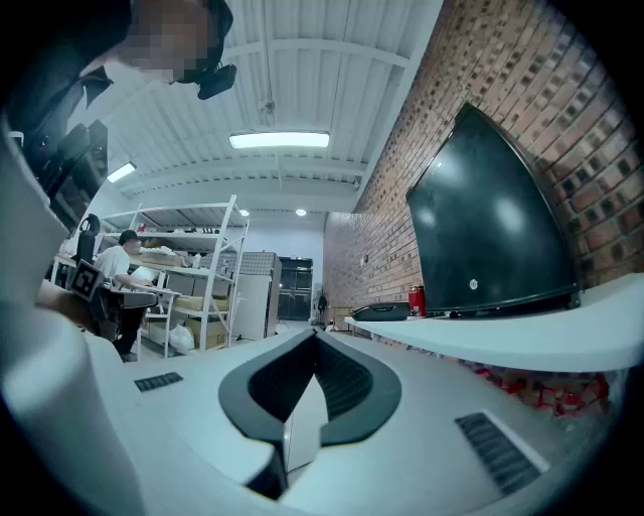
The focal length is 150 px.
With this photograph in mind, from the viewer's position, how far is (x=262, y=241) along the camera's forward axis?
5893 millimetres

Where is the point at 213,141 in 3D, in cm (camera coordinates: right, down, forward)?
(-158.7, -172.2, 166.7)

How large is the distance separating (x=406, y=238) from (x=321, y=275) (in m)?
4.917

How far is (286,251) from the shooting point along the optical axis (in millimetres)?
5948

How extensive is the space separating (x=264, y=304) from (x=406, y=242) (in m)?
2.566

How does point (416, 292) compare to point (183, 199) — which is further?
point (183, 199)

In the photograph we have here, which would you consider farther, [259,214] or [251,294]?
[259,214]

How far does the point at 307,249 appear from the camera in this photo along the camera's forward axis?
606.3 cm

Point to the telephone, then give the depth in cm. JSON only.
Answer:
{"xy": [382, 312], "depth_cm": 44.5}

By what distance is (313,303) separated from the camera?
225.98 inches

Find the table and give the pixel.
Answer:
(522,339)

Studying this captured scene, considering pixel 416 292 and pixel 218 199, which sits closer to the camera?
pixel 416 292

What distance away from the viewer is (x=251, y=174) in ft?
7.763

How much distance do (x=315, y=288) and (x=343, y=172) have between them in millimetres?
4498

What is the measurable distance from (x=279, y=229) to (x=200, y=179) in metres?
3.793

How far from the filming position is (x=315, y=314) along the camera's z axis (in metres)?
5.672

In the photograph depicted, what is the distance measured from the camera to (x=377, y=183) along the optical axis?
5.394 ft

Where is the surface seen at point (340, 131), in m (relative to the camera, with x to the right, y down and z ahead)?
(0.266, -1.639, 1.652)

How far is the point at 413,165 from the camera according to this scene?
985 millimetres
